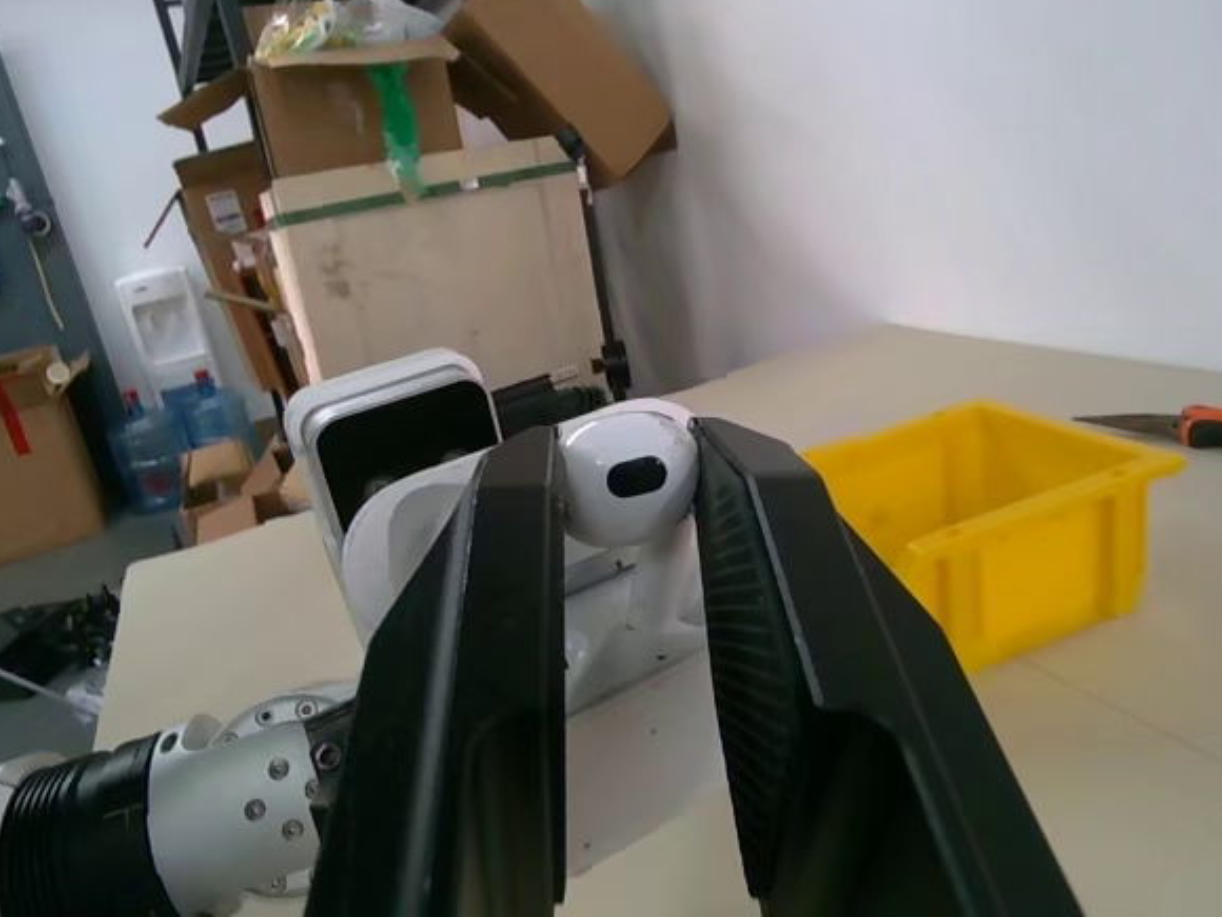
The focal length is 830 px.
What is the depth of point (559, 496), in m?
0.083
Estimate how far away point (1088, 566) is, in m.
0.386
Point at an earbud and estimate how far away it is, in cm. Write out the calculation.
Position in the image: (631, 469)
Edge pixels: (626, 410), (634, 544)
Size in the image = sqrt((634 - 626)^2 + (544 - 410)^2) = 134 px
True size: about 1.6 cm
Depth = focal length * true size / size in the image = 830 * 1.6 / 134 = 9.9 cm
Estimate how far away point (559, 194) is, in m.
1.163
